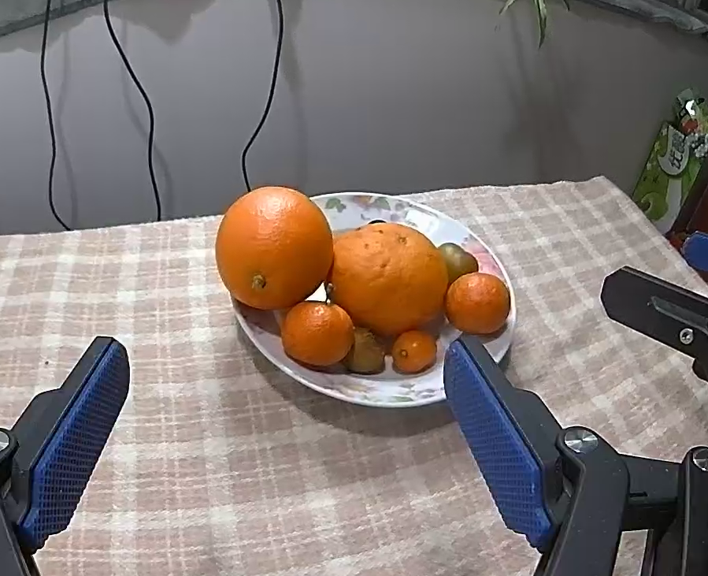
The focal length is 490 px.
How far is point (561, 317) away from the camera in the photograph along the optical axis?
34.4 cm

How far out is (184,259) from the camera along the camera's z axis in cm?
33.3

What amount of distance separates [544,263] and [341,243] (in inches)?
7.76

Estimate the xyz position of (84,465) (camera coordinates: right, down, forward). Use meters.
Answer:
(-0.053, 0.039, 0.084)

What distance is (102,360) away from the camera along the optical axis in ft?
0.33

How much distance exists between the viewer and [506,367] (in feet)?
0.99

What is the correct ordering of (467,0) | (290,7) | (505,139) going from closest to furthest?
(290,7) < (467,0) < (505,139)

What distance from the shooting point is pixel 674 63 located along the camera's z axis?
25.91 inches

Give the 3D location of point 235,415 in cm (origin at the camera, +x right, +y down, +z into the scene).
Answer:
(-6.3, 7.2, 25.6)

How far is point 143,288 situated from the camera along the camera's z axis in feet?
1.00

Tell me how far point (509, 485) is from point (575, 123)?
2.405ft

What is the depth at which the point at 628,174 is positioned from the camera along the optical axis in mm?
814

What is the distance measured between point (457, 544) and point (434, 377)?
0.10 meters

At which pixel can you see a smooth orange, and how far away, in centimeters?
[272, 245], 23.8 centimeters

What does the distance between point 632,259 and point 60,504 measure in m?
0.47

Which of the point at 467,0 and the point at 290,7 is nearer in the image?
the point at 290,7

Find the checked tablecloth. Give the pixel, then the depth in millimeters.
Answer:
(179, 477), 222 millimeters

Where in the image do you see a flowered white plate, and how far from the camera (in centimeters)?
[375,386], 25.6 centimeters

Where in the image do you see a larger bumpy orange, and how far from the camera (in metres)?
(387, 277), 0.261 metres

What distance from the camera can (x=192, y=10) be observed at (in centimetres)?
40.1

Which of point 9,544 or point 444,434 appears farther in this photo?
point 444,434
